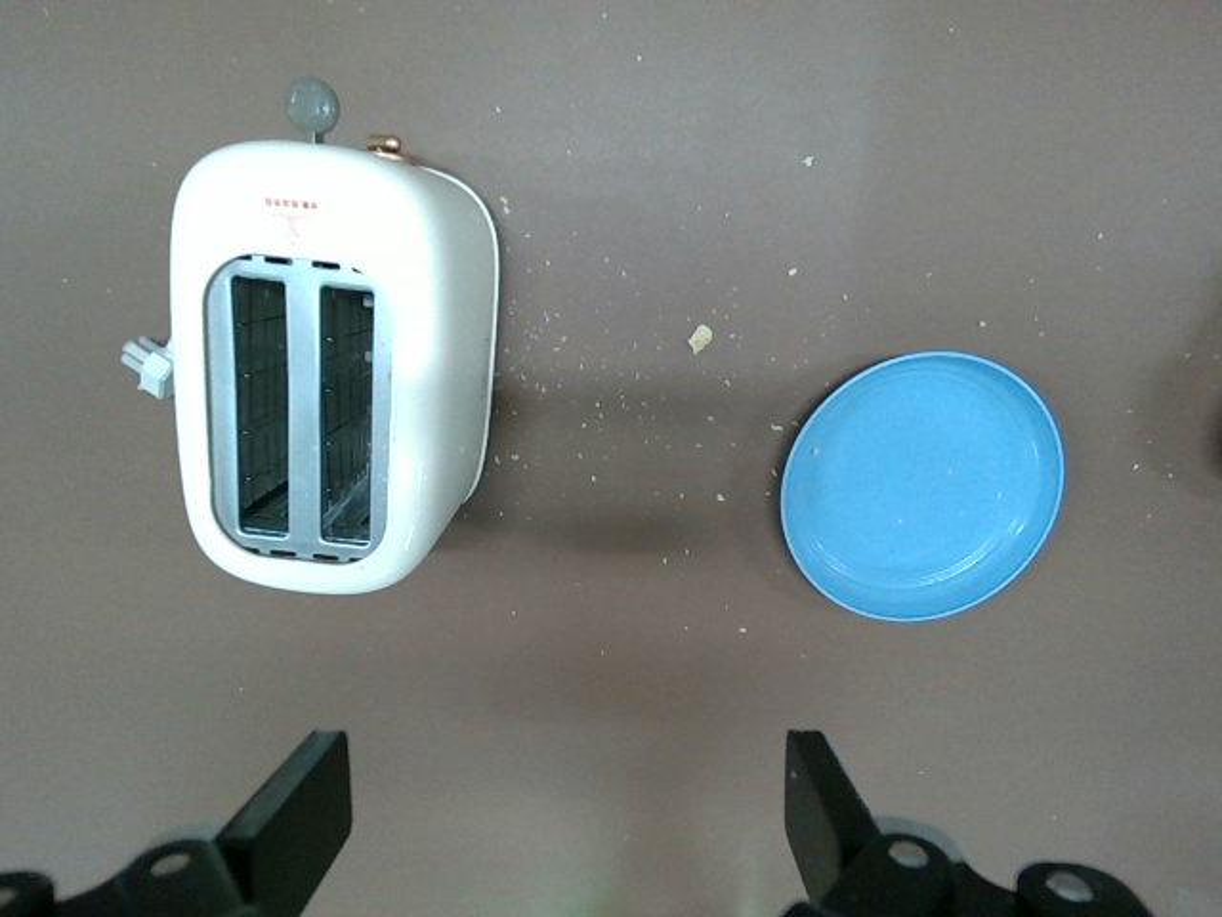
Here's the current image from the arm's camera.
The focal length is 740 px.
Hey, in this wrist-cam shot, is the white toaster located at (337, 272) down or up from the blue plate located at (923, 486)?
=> up
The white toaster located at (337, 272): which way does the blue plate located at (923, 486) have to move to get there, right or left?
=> left
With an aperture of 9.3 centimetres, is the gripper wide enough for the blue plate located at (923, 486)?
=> Nope
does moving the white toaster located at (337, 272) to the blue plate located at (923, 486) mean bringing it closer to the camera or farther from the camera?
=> farther
